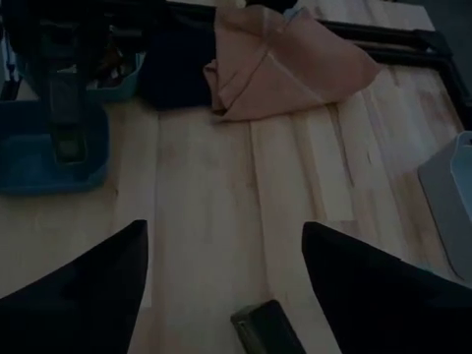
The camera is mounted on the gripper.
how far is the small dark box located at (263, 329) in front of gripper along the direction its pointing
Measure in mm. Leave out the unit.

123

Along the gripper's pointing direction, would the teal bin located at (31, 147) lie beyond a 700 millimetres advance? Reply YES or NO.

NO.

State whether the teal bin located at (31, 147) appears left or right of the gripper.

left

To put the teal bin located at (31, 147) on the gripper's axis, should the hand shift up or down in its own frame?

down

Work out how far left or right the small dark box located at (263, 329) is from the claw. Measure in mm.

right: 44

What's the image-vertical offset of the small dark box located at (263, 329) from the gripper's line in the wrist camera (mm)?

down: 170

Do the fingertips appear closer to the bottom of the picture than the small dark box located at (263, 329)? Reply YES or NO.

NO.

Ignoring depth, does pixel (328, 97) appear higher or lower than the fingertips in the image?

Higher.

